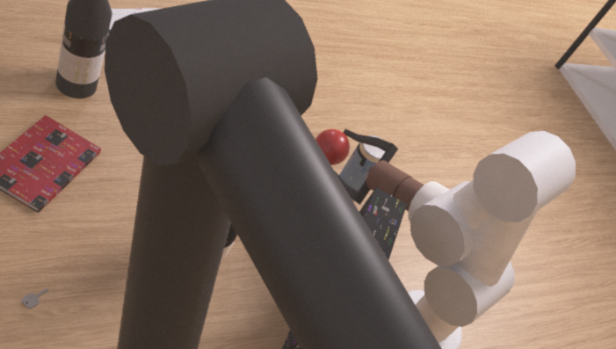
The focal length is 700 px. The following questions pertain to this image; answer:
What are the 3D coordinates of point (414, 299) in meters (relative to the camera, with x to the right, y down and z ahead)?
(0.195, 0.229, 1.287)

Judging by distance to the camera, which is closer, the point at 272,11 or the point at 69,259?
the point at 272,11

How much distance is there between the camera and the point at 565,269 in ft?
5.055

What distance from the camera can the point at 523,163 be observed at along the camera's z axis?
3.124ft

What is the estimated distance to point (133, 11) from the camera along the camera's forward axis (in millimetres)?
1558

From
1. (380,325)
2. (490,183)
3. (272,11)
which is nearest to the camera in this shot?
(380,325)

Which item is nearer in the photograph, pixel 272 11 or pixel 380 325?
pixel 380 325

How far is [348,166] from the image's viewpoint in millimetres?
1399

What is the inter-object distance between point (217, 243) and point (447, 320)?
2.145 feet

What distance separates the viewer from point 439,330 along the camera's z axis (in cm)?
120.7

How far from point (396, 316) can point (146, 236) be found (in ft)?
0.798

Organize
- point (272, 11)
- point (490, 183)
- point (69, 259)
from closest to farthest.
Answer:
point (272, 11) < point (490, 183) < point (69, 259)

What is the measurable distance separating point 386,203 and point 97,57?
606 millimetres

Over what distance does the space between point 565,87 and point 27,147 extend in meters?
1.500

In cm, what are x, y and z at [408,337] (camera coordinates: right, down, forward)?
(6.3, 10.1, 43.8)

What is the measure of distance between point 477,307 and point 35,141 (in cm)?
79.7

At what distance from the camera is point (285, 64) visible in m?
0.498

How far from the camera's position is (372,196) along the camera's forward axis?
1062 mm

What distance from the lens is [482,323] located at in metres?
1.357

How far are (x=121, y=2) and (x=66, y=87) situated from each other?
1.076 feet

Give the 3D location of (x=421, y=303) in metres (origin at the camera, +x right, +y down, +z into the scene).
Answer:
(0.199, 0.226, 1.228)

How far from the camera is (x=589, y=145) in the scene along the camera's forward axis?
74.47 inches
